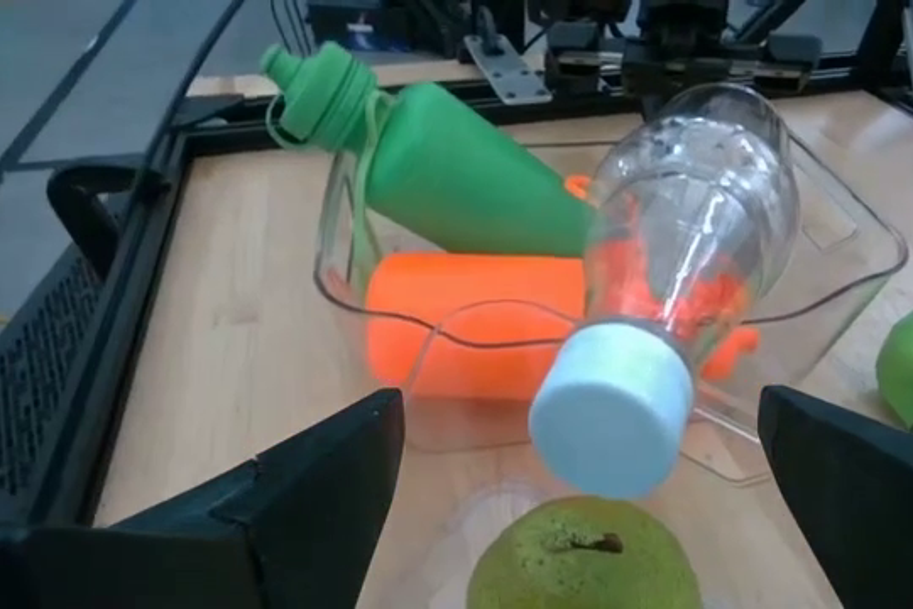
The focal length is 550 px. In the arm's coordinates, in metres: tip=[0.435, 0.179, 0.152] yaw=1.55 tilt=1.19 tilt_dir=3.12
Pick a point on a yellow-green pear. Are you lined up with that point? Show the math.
Yellow-green pear: at (577, 555)
Going straight down, the gripper lands at: (582, 406)
Error right in the image: about 0.002 m
Error up in the image: about -0.001 m
Image right, in the arm's axes = (cos(yaw), sin(yaw)) = (cos(1.55), sin(1.55)) = (0.021, 1.000)
Image up, in the arm's axes = (-sin(yaw), cos(yaw)) = (-1.000, 0.021)
Move = error right * image right + error up * image up = 0.002 * (0.021, 1.000) + (-0.001) * (-1.000, 0.021) = (0.001, 0.002) m
New position = tip + move = (0.435, 0.179) + (0.001, 0.002) = (0.436, 0.181) m
Distance to move = sqrt(0.001^2 + 0.002^2) = 0.002 m
Lined up (within 0.02 m)? 0.002 < 0.02, so yes
